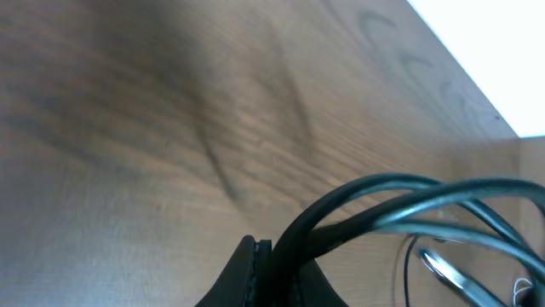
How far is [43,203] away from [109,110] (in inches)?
2.49

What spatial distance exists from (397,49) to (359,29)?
0.305 ft

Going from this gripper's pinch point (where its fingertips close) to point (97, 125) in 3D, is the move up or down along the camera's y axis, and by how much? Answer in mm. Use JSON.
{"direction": "up", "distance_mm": 51}

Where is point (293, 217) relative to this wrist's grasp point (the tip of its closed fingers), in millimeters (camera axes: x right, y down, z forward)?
(19, 26, 165)

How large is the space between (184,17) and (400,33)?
0.34 metres

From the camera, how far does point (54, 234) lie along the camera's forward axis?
0.15 metres

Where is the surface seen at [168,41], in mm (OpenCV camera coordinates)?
(-77, -81, 198)

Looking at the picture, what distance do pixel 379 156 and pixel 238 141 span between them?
0.685 feet

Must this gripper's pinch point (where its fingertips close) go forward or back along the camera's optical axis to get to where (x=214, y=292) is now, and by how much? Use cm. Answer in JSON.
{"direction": "back", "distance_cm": 3.5}

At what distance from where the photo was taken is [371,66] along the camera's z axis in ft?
1.17

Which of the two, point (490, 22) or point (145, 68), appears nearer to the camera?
point (145, 68)

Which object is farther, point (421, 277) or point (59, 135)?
point (421, 277)

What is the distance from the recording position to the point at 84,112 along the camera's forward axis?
0.16m

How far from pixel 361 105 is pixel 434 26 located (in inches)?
10.89

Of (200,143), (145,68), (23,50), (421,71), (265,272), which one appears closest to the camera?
(265,272)

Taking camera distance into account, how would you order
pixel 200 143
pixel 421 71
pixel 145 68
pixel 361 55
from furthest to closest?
pixel 421 71, pixel 361 55, pixel 200 143, pixel 145 68

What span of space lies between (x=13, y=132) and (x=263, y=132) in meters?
0.16

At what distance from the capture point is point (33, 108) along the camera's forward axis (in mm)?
150

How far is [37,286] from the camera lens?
0.480 ft

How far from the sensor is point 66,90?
160 millimetres

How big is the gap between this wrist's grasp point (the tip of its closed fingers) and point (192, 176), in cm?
12.4

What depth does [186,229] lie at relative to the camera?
0.20 meters

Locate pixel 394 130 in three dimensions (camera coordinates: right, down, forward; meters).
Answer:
(0.167, -0.033, 0.384)

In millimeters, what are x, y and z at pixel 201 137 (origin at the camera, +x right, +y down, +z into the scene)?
(-55, -12, 209)

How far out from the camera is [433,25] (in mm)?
477

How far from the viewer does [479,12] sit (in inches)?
17.19

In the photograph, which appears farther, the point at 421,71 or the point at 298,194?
the point at 421,71
